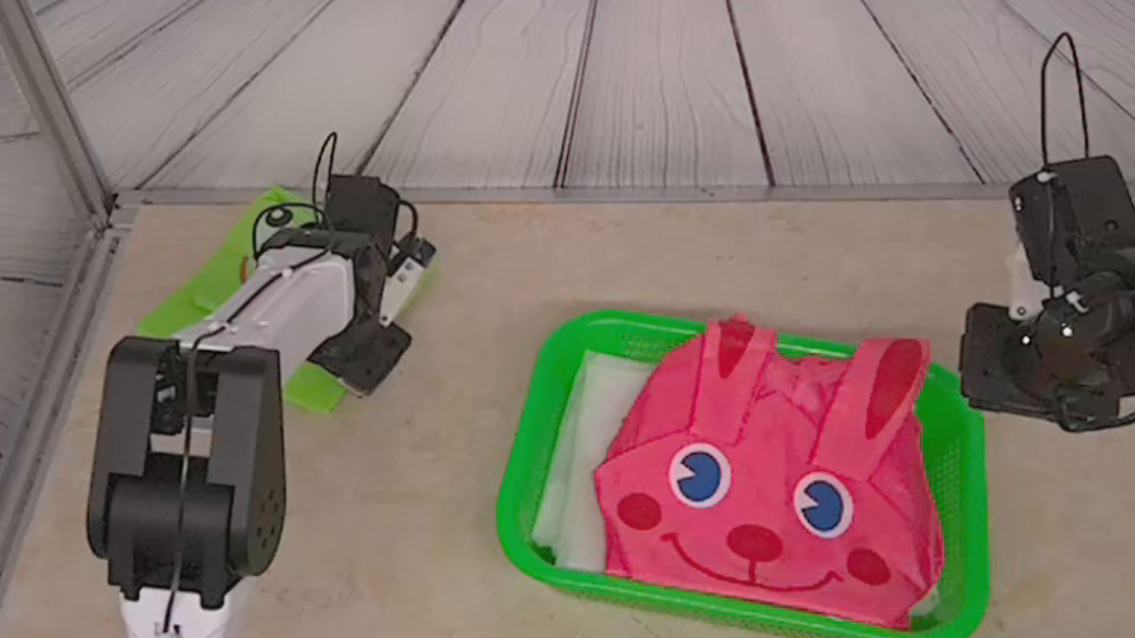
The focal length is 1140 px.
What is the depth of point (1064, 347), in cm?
67.5
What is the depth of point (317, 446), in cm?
103.5
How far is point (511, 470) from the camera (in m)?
0.915
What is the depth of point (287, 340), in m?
0.708
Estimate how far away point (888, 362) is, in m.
0.951
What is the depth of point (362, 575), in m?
0.958
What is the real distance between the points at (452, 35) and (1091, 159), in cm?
64.2
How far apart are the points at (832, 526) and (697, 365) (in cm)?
17.0
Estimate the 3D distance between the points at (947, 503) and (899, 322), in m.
0.246
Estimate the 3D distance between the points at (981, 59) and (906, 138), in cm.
11.5
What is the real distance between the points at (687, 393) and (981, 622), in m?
0.282
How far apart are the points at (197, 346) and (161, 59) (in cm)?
59.3
